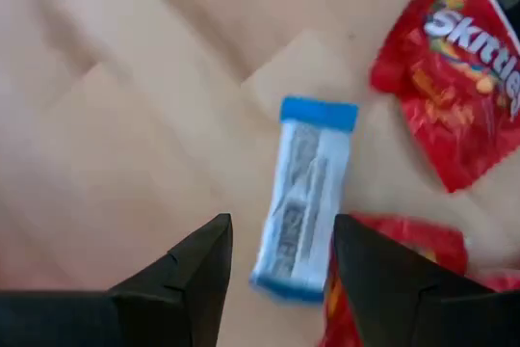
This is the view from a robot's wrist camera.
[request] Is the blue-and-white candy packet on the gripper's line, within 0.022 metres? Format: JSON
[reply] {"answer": true}
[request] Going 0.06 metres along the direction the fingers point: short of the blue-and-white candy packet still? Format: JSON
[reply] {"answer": false}
